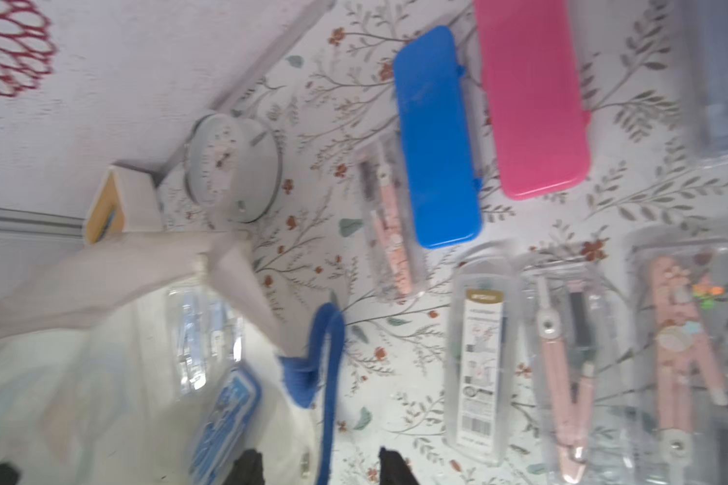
Reaching the pink case at pixel 531,97 means the fingers travel 5.6 inches right, 3.8 inches up and 7.5 inches forward.
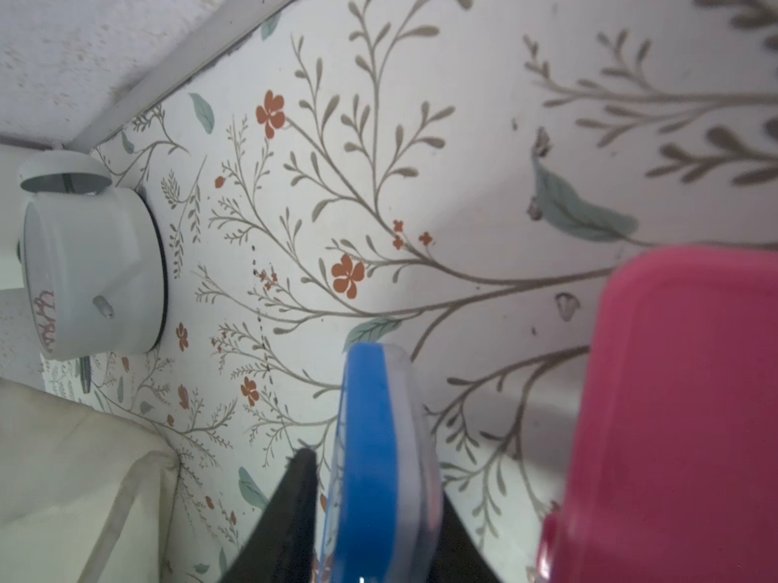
Reaching the pink plastic case at pixel 709,402 means the fingers travel 2.7 inches right, 1.6 inches up and 0.6 inches back.
